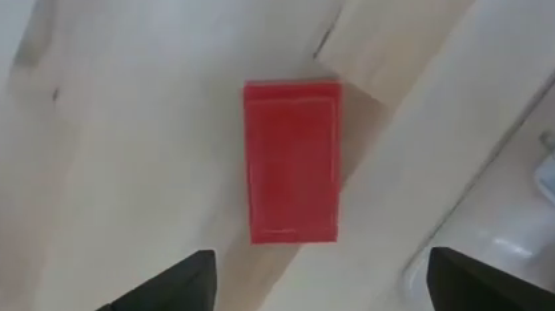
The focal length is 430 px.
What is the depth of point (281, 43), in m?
0.162
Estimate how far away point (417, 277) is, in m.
0.208
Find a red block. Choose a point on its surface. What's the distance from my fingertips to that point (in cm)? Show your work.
Where the fingertips would meet: pixel (329, 268), depth ~ 11.0 cm
Red block: pixel (292, 160), depth ~ 16.5 cm
Ahead = object depth - fingertip depth = 16.5 - 11.0 = 5.5 cm
Right of the fingertips ~ -0.9 cm
Down from the fingertips ~ -3.2 cm
Straight-line distance = sqrt(ahead**2 + right**2 + down**2) = sqrt(5.5**2 + (-0.9)**2 + (-3.2)**2) = 6.4 cm
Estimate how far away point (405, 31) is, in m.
0.163
